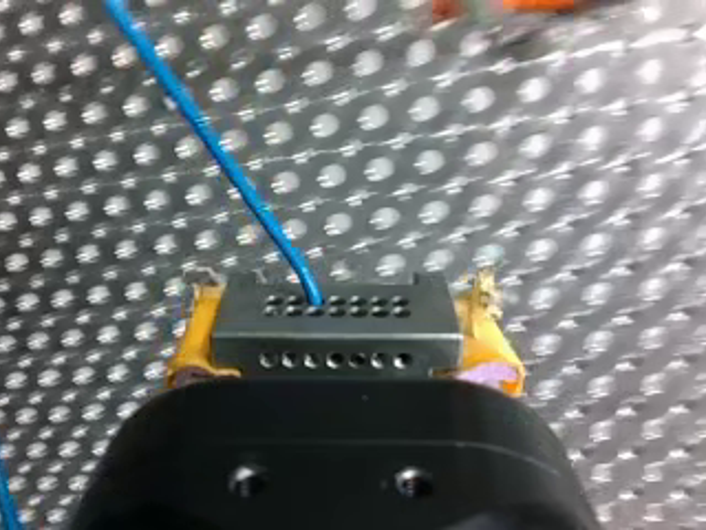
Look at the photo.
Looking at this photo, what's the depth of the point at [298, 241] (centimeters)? Estimated at 28.4 centimeters.
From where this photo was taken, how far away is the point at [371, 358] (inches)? Roughly 4.7 inches.
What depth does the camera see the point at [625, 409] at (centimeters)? Approximately 27.7 centimeters.
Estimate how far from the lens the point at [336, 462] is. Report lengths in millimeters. Its depth is about 75 millimeters.
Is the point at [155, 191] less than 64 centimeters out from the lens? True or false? True
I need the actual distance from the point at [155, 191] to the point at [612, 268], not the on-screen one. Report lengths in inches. Somewhere around 7.6 inches.
